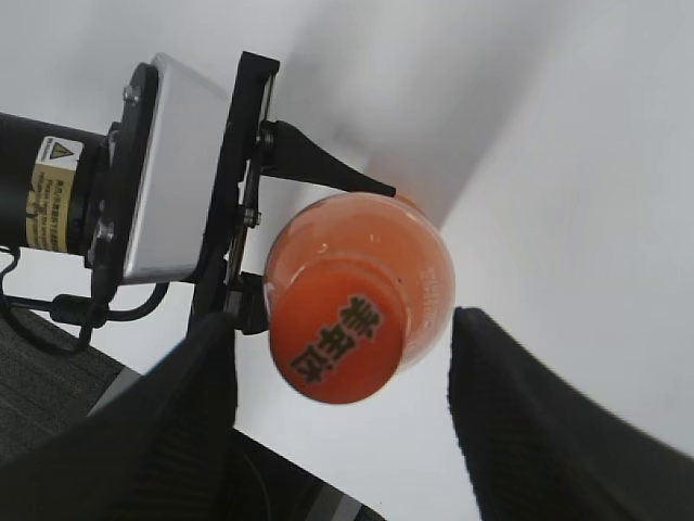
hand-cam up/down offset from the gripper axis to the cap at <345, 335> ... up: 0.4 inches
